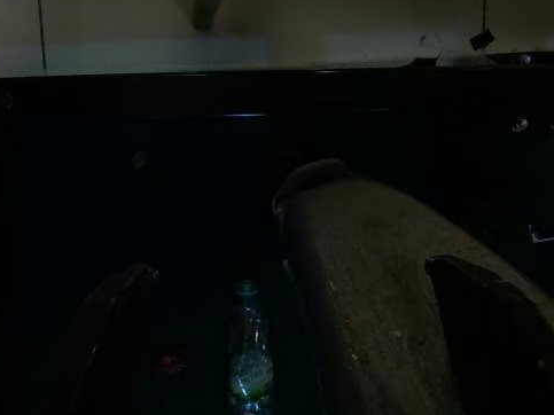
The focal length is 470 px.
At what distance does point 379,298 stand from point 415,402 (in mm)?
33

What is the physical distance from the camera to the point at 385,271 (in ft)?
0.469

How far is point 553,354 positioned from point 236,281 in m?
0.458

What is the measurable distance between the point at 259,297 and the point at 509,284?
1.474 feet

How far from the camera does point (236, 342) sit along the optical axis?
1.754 feet

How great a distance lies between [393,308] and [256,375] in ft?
1.470

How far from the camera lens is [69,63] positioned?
592mm

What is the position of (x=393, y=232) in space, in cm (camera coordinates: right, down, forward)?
(4.0, 0.8, 16.3)

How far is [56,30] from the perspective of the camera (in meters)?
0.598

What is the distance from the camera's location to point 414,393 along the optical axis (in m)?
0.108

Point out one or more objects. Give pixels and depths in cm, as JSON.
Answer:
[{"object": "bottle", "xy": [249, 355], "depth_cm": 53.8}]

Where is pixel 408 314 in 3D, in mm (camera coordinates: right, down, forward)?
(35, 28, 127)

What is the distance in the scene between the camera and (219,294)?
52.1 centimetres

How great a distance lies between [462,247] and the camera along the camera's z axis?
14.8 cm

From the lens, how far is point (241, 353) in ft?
1.762

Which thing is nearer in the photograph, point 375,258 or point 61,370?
point 61,370

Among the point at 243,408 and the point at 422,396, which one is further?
the point at 243,408

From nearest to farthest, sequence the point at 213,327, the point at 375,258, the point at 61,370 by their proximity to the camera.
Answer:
the point at 61,370
the point at 375,258
the point at 213,327
